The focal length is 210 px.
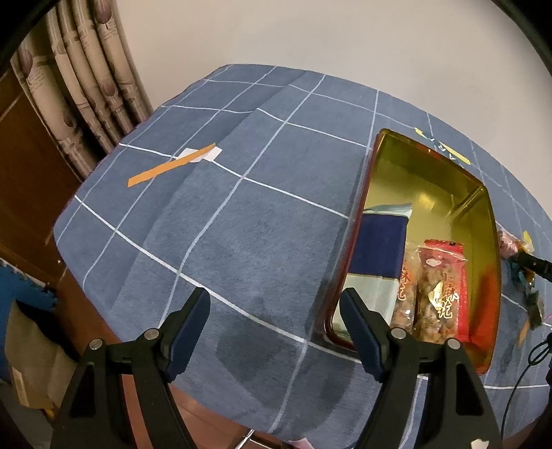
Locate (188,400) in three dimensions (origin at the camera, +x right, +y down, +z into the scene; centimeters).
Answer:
(-7.3, 14.0, 12.8)

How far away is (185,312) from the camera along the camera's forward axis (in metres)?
0.084

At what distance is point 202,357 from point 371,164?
0.222 m

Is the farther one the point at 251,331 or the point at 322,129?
the point at 322,129

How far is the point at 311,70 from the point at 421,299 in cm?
50.3

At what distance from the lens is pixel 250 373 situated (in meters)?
0.140

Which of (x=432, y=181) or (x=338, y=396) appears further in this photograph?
(x=432, y=181)

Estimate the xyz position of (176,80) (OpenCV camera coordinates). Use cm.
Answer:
(-34.6, -54.0, 54.3)

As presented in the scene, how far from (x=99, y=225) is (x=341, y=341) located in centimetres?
29.6

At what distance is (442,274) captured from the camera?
142mm

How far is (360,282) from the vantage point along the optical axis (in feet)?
0.480

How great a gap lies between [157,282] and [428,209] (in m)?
0.306

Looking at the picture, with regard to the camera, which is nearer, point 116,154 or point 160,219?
point 160,219

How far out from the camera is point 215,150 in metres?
0.234

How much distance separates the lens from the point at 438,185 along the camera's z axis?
224 mm

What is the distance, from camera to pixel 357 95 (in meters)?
0.333

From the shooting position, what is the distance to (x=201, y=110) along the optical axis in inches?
12.23

